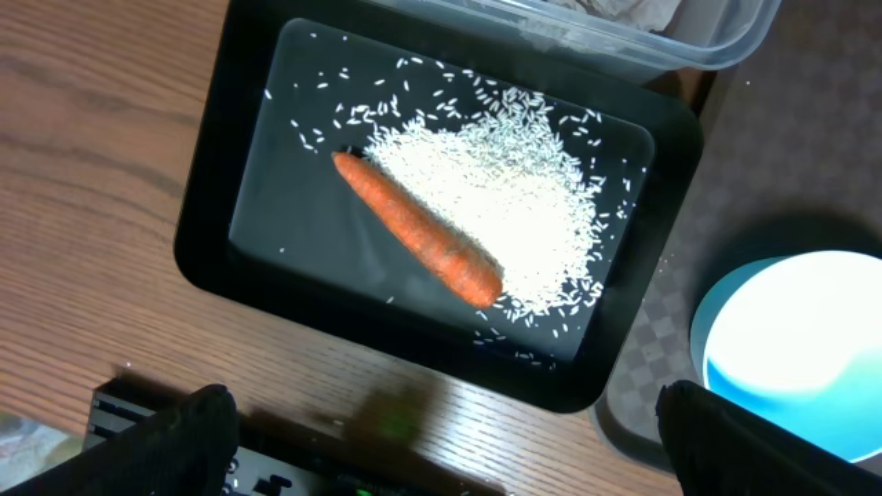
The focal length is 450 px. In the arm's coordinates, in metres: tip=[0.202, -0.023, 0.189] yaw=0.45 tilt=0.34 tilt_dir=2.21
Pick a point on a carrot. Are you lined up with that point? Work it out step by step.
Carrot: at (438, 248)
Going straight down, the gripper lands at: (462, 272)
Error right in the image ≈ -0.014 m
Error up in the image ≈ 0.014 m
Image right, in the arm's axes = (cos(yaw), sin(yaw)) = (cos(0.45), sin(0.45)) = (0.900, 0.435)
Image up, in the arm's axes = (-sin(yaw), cos(yaw)) = (-0.435, 0.900)
Move = error right × image right + error up × image up = -0.014 × (0.900, 0.435) + 0.014 × (-0.435, 0.900) = (-0.019, 0.007) m
Target = tip + move = (0.202, -0.023) + (-0.019, 0.007) = (0.183, -0.016) m
Length of the move = √((-0.019)² + 0.007²) = 0.02025 m
Lined up (within 0.02 m)? 0.02025 ≥ 0.02, so no
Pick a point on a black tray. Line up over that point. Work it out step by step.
Black tray: at (265, 207)
Going straight down, the gripper lands at: (462, 272)
Error right in the image ≈ -0.133 m
Error up in the image ≈ 0.037 m
Image right, in the arm's axes = (cos(yaw), sin(yaw)) = (cos(0.45), sin(0.45)) = (0.900, 0.435)
Image up, in the arm's axes = (-sin(yaw), cos(yaw)) = (-0.435, 0.900)
Move = error right × image right + error up × image up = -0.133 × (0.900, 0.435) + 0.037 × (-0.435, 0.900) = (-0.136, -0.025) m
Target = tip + move = (0.202, -0.023) + (-0.136, -0.025) = (0.066, -0.048) m
Length of the move = √((-0.136)² + (-0.025)²) = 0.138 m
Already lined up (within 0.02 m)? 0.138 ≥ 0.02, so no
